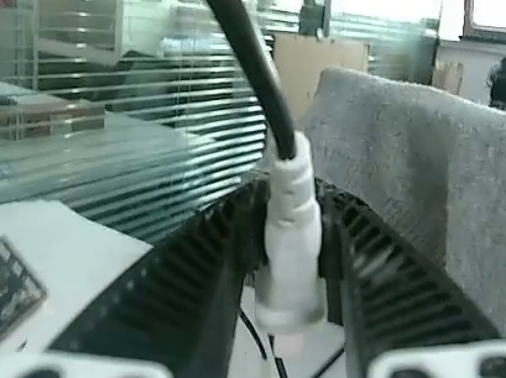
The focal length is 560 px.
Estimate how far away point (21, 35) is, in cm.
85.7
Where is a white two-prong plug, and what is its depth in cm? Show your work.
Pixel: (287, 241)
Edge pixels: (265, 234), (321, 234)
Span in the image = 321 - 265 = 56 px
Actual span ≈ 1.2 cm
Depth = focal length * actual span / span in the image = 560 * 1.2 / 56 = 12.0 cm
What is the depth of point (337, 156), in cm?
51.4
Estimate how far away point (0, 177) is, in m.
0.827
